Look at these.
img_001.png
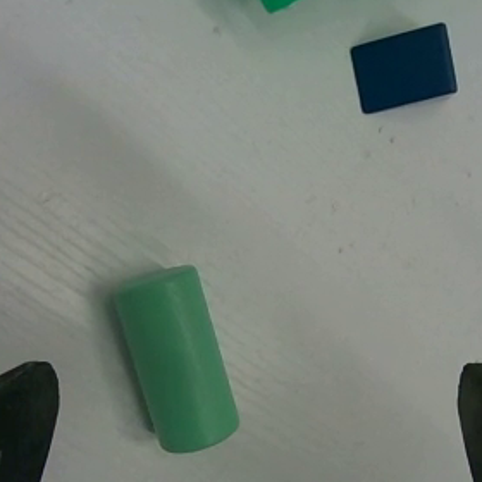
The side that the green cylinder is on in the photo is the left.
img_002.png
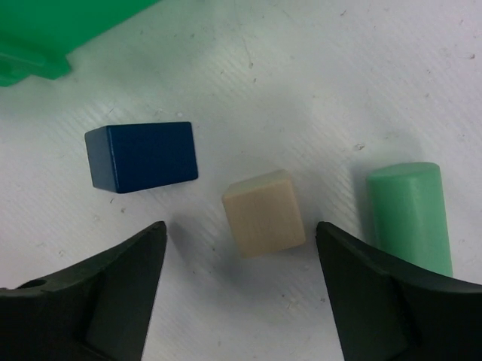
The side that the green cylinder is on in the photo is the right.
